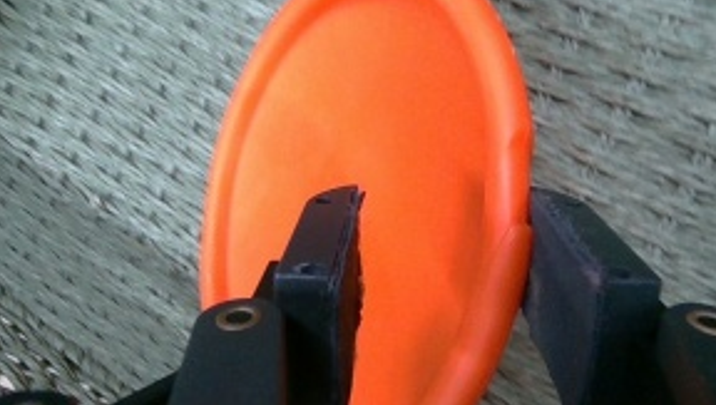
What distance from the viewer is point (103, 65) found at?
0.817 feet

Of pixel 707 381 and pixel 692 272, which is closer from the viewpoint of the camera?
pixel 707 381

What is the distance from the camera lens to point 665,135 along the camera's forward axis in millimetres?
163

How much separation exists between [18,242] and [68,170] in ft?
0.135

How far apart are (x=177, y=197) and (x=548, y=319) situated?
0.578ft

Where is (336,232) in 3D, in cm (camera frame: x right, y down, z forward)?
(-0.3, 0.5, 8.7)

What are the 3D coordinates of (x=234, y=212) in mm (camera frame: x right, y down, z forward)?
(-44, 3, 198)

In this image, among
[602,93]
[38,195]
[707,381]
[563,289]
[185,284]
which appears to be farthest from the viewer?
[38,195]

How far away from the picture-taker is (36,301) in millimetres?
245

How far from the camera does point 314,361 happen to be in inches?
2.96

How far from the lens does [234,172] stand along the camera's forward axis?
0.200m

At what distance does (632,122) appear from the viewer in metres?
0.167

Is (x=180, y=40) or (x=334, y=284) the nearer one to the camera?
(x=334, y=284)

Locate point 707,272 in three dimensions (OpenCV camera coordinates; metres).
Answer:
(0.105, 0.021, 0.156)

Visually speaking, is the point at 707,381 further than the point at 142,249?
No

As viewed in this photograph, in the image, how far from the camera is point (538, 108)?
0.584 feet

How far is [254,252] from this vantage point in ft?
0.622

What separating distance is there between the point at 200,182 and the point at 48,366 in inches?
3.62

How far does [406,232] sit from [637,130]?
0.281 ft

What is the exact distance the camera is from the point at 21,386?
0.197 metres

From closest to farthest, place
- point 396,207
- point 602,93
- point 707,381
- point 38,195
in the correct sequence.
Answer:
point 707,381
point 396,207
point 602,93
point 38,195

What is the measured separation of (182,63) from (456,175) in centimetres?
15.5

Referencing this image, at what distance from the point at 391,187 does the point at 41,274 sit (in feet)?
0.595
